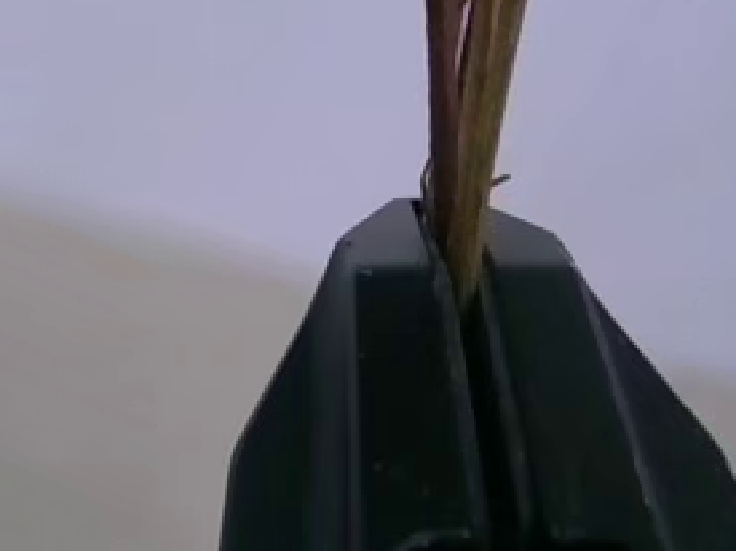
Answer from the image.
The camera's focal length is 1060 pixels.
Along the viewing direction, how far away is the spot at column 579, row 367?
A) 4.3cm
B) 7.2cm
B)
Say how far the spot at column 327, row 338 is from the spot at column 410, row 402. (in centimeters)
0.8cm
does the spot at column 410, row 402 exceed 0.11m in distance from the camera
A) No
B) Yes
A)
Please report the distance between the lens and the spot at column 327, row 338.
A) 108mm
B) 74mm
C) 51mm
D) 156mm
B)
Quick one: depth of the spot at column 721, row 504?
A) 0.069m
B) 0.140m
A)
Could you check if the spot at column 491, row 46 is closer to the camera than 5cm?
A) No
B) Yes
A)
